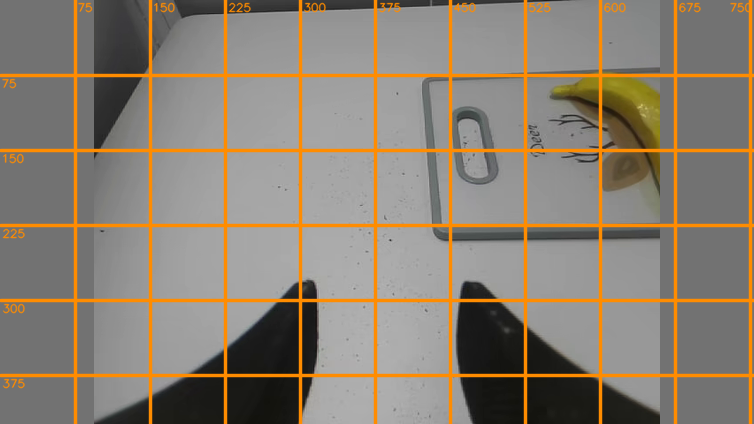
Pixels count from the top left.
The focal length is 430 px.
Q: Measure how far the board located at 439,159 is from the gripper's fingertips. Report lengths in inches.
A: 13.5 inches.
